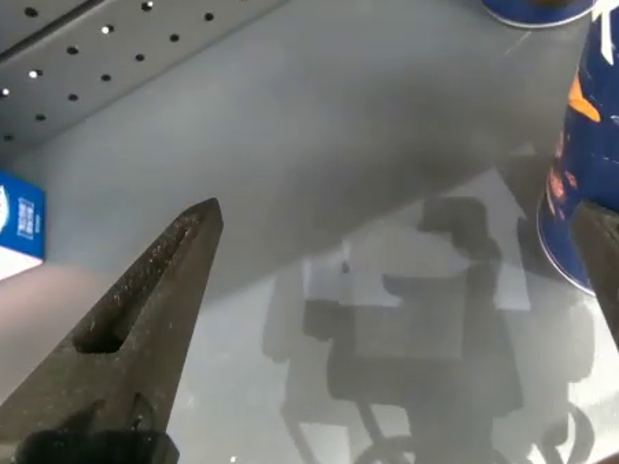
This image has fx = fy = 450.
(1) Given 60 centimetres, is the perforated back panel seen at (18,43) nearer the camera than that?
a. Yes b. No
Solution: a. Yes
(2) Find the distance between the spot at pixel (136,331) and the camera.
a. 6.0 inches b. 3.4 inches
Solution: b. 3.4 inches
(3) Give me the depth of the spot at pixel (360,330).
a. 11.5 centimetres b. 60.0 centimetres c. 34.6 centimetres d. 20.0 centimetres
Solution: d. 20.0 centimetres
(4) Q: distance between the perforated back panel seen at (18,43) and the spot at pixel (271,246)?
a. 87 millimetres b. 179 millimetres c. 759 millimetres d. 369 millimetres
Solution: b. 179 millimetres
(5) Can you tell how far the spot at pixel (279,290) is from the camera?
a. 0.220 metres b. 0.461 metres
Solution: a. 0.220 metres
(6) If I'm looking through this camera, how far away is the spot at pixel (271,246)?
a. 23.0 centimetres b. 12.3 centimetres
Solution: a. 23.0 centimetres
